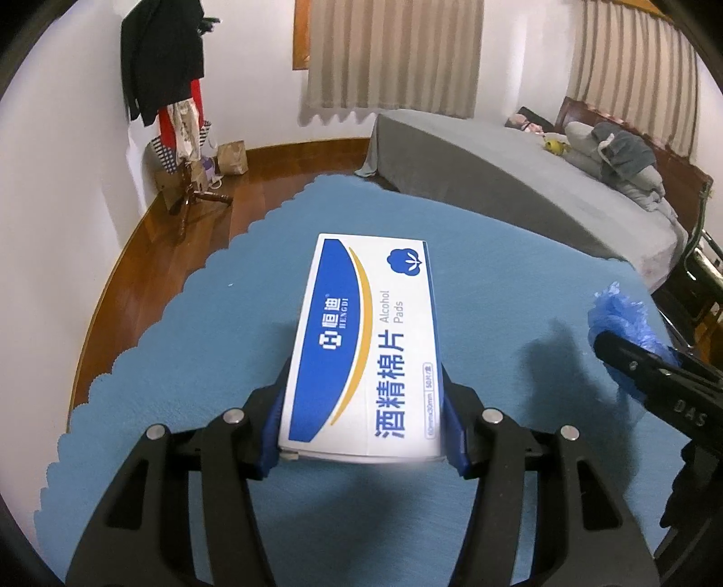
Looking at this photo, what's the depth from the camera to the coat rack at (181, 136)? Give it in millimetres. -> Around 922 millimeters.
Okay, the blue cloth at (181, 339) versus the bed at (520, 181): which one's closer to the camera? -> The blue cloth sits closer.
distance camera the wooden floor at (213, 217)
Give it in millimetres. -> I'd say 1349 millimeters.
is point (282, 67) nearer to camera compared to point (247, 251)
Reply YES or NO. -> NO.
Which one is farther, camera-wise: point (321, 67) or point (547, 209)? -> Point (321, 67) is further away.
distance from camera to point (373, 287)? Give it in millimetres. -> The camera is 119 millimeters from point (373, 287).
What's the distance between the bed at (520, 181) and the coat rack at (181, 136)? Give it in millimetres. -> I'd say 1426 millimeters.
